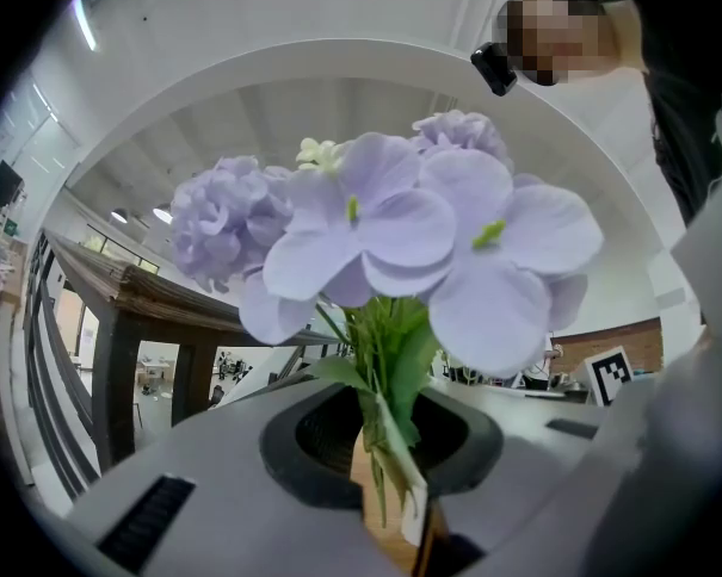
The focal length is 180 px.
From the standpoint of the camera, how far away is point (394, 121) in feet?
5.614

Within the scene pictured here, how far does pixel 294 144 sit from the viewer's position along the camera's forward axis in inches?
90.06

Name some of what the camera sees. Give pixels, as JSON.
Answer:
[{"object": "stems", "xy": [386, 430]}]

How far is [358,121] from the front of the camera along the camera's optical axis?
1.822 meters

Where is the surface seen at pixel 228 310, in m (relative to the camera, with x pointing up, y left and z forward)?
(-0.040, 0.242, 0.288)

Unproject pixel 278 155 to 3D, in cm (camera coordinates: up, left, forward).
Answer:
(223.5, 141.1, 249.0)

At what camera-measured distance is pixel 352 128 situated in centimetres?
192.5

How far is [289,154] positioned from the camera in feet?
8.057

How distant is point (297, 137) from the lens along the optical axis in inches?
85.61

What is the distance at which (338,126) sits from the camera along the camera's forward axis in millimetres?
1941

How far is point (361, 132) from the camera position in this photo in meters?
1.965
